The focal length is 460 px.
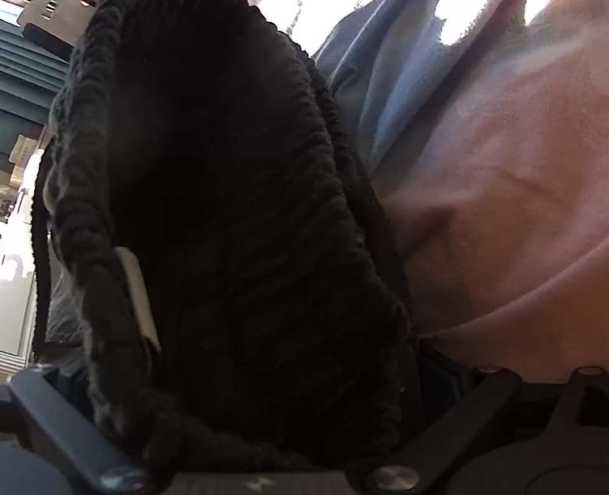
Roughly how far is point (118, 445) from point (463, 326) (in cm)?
10.3

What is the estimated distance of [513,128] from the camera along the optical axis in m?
0.138

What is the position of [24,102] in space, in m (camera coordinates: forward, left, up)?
(1.745, 1.250, 0.651)

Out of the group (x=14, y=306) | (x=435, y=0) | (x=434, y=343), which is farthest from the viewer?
(x=14, y=306)

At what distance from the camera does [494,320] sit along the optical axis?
124 millimetres

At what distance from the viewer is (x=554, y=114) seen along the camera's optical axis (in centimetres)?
12.6

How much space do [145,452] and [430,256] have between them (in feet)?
0.385

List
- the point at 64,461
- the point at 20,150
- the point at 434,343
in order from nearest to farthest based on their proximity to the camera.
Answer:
the point at 64,461
the point at 434,343
the point at 20,150

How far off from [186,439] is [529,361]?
93 millimetres

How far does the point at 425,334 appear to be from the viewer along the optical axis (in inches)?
5.74

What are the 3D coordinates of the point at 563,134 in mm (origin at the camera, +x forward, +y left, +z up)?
(123, -79, 33)

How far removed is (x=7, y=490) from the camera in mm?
46

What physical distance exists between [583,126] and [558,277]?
4.7 centimetres

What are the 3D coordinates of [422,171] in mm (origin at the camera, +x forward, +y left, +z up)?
(168, -44, 28)

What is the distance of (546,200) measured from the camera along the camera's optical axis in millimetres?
123

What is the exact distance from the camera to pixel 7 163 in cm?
192.9

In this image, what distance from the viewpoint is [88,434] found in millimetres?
64

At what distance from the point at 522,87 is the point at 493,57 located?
22mm

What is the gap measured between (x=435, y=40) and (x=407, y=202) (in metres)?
0.072

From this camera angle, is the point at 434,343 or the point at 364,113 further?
the point at 364,113

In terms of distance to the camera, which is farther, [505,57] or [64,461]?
[505,57]

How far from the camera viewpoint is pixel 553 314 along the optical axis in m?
0.110
